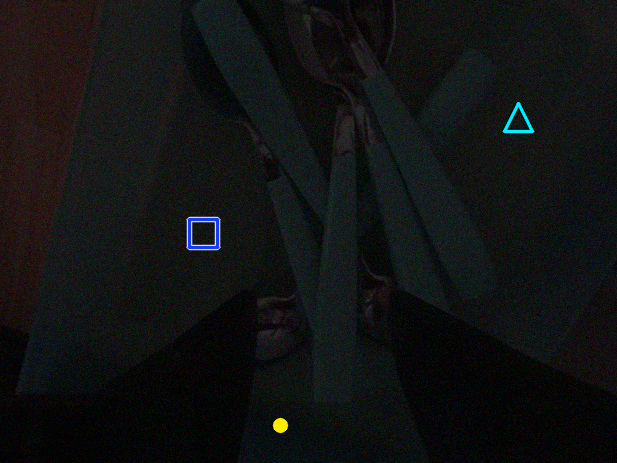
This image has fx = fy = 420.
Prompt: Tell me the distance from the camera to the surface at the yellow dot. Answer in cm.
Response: 24.7 centimetres

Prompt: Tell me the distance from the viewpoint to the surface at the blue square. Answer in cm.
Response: 20.8 centimetres

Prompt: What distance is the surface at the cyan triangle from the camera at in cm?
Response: 19.8 centimetres

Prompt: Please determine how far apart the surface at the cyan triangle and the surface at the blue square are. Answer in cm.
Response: 16.0 centimetres

